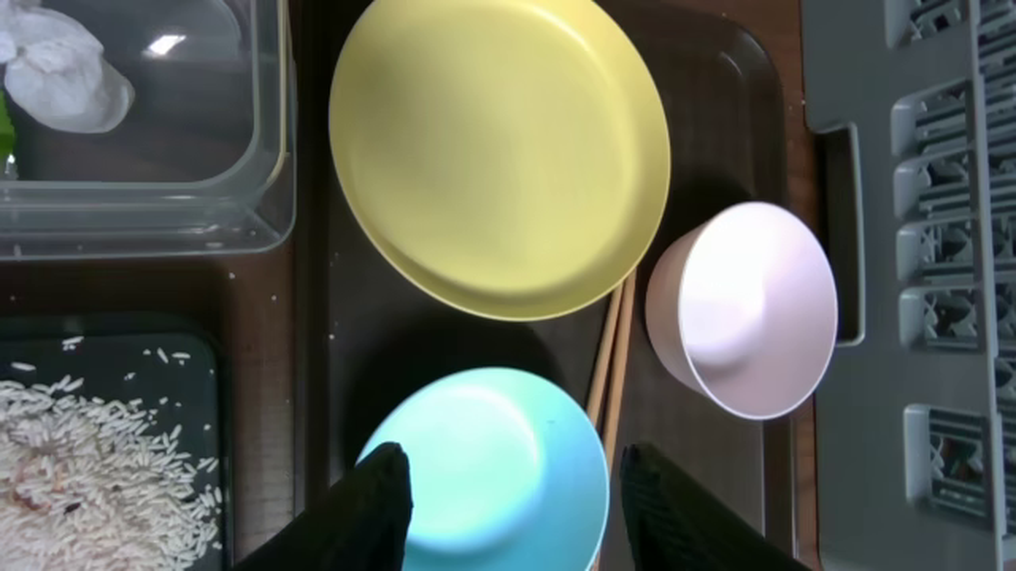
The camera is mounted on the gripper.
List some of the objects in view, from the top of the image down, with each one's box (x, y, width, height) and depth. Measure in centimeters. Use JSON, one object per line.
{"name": "yellow plate", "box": [330, 0, 340, 320], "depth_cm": 28.1}
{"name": "clear plastic container", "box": [0, 0, 295, 260], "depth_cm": 22.4}
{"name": "white plastic bag", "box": [0, 0, 133, 133], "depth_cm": 17.3}
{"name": "brown serving tray", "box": [295, 0, 499, 571], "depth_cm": 24.9}
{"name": "gray plastic crate", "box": [803, 0, 213, 569], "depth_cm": 30.5}
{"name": "pink cup", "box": [646, 203, 192, 217], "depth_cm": 33.2}
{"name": "brown serving tray", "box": [0, 246, 292, 312], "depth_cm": 22.9}
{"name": "wooden chopsticks", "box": [586, 271, 51, 202], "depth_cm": 29.9}
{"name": "black tray", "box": [0, 312, 233, 259], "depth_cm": 21.7}
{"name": "light blue bowl", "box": [360, 368, 250, 203], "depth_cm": 27.0}
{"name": "white rice", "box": [0, 377, 221, 194], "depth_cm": 19.8}

